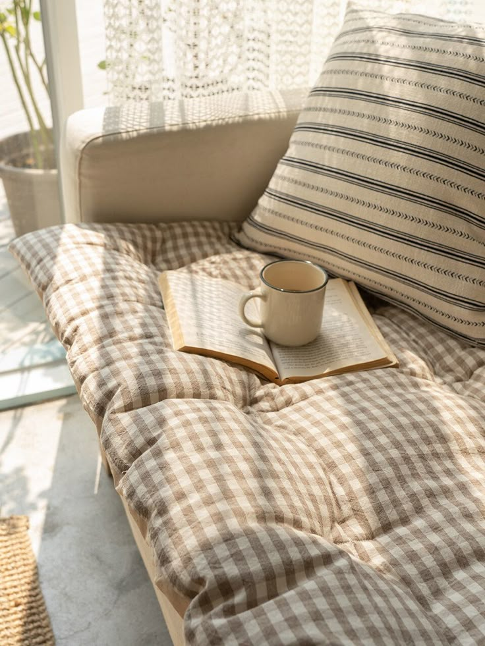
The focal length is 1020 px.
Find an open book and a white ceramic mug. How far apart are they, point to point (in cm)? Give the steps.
Open book: pixel (250, 346), depth: about 117.2 cm
White ceramic mug: pixel (289, 301), depth: about 115.3 cm
Gap in the image plane: about 6.8 cm
Depth gap = 117.2 - 115.3 = 1.9 cm
Straight-line distance = sqrt(gap in the image plane^2 + depth gap^2) = sqrt(6.8^2 + 1.9^2) = 7.1 cm
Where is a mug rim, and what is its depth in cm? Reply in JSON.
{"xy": [294, 290], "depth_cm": 121.4}
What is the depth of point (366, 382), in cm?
113.1
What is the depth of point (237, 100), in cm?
139.1
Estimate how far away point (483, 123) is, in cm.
116.7
